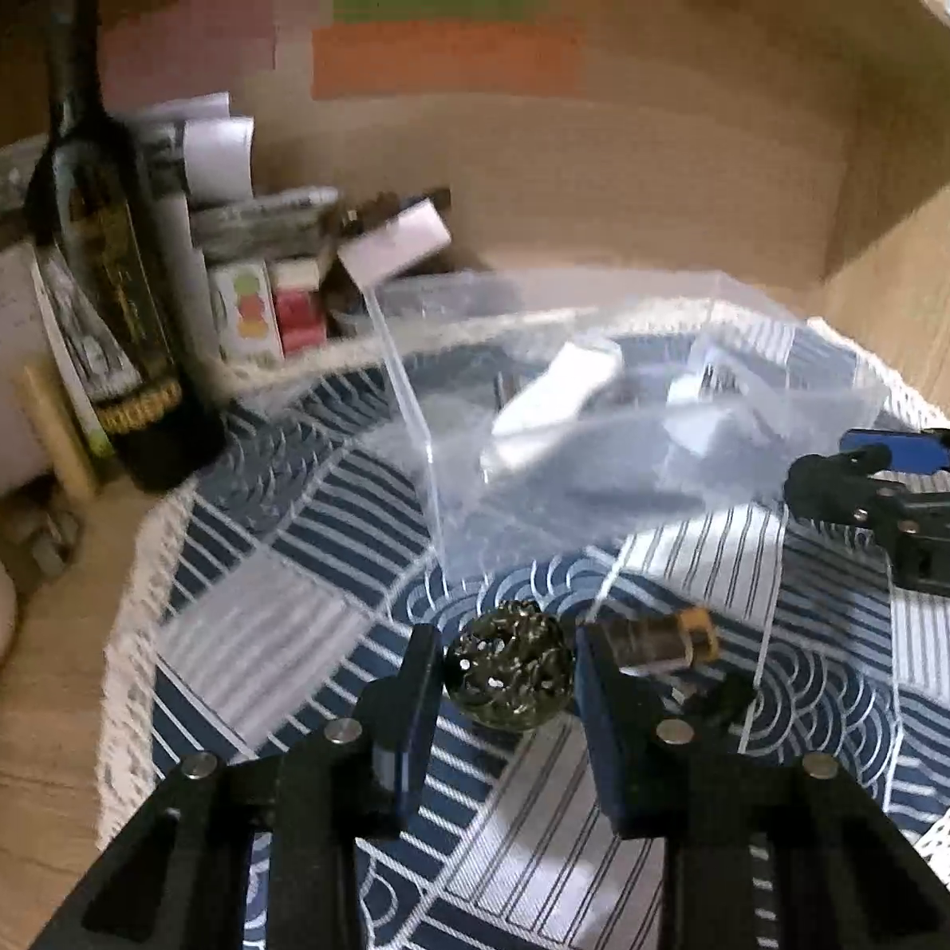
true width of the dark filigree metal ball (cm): 3.4
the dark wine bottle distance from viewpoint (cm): 17.1
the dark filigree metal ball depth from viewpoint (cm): 12.1
